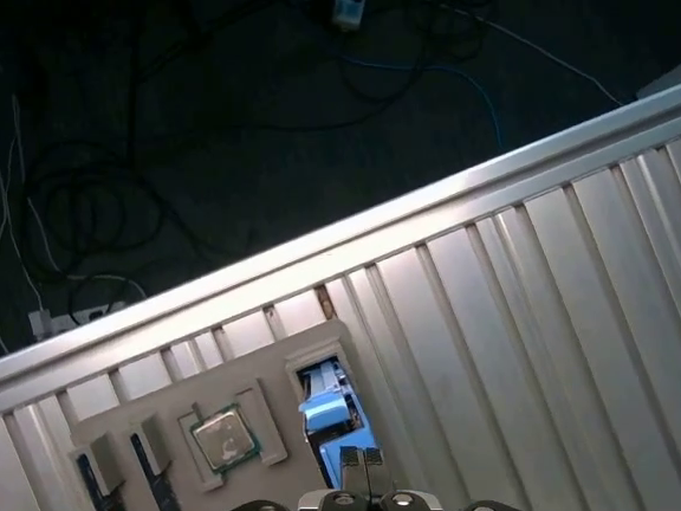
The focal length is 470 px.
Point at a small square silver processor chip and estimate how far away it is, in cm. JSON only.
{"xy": [224, 438], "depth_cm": 31.5}
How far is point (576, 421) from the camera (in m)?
0.345
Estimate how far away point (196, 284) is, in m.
0.335
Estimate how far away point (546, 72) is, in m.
1.194
